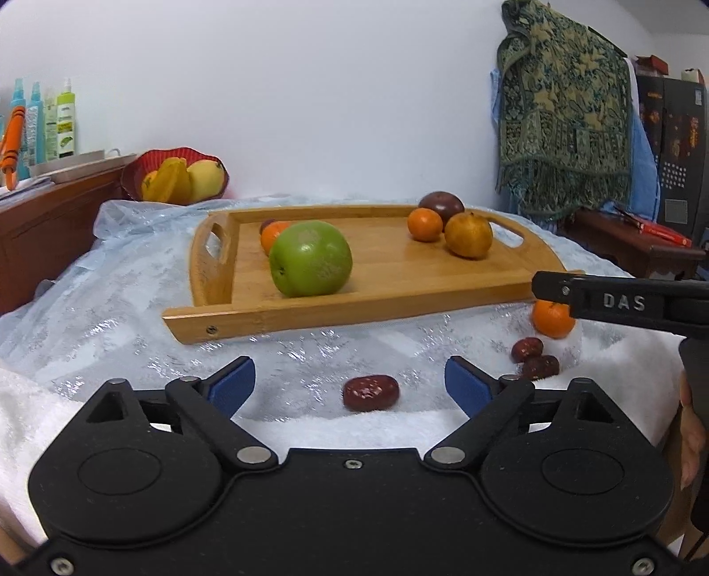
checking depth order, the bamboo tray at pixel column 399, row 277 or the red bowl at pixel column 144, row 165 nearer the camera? The bamboo tray.
